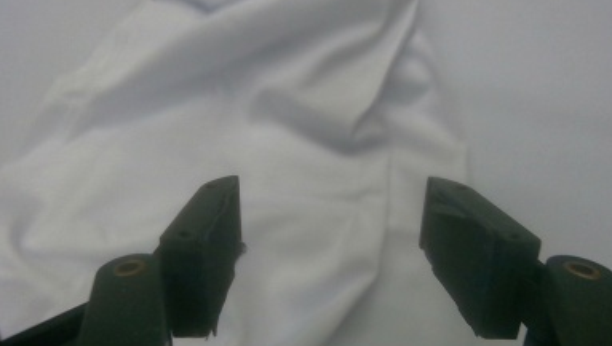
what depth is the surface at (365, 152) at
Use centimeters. The surface at (365, 152) sits about 17.8 centimeters away.
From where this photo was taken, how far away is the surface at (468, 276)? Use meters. 0.077 meters from the camera.
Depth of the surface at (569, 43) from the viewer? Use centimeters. Estimated at 19.4 centimeters.
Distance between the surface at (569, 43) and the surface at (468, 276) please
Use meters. 0.186 meters or so.
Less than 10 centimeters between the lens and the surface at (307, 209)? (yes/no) no
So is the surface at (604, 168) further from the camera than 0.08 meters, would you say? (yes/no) yes
